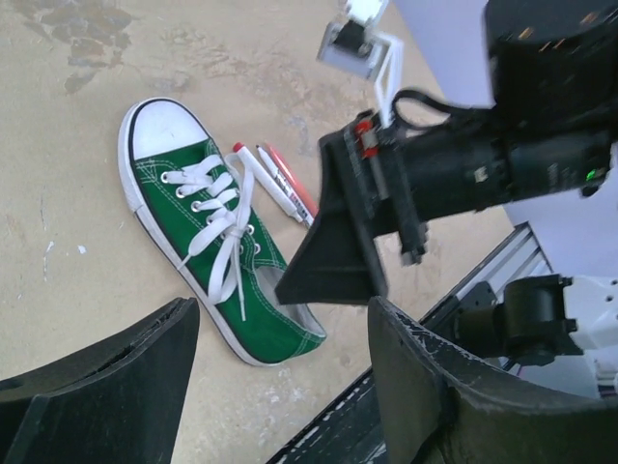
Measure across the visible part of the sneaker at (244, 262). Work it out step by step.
True size ~ 25.0 cm
Endpoints: (132, 107), (308, 351)
Size in pixels = sqrt((308 - 132)**2 + (351 - 107)**2) = 301 px
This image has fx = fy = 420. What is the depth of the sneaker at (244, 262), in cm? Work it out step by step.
Depth = focal length * true size / size in pixels = 420 * 25.0 / 301 = 34.9 cm
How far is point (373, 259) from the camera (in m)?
0.23
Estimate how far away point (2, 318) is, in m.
0.28
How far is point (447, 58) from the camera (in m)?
0.69
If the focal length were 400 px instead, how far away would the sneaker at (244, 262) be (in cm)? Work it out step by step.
Depth = focal length * true size / size in pixels = 400 * 25.0 / 301 = 33.2 cm
